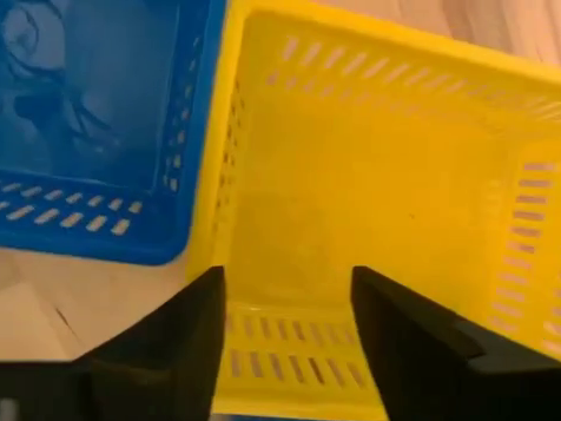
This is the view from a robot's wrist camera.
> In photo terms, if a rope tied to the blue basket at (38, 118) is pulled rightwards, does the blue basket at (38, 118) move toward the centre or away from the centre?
Toward the centre
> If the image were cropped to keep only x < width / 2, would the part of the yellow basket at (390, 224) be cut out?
Yes
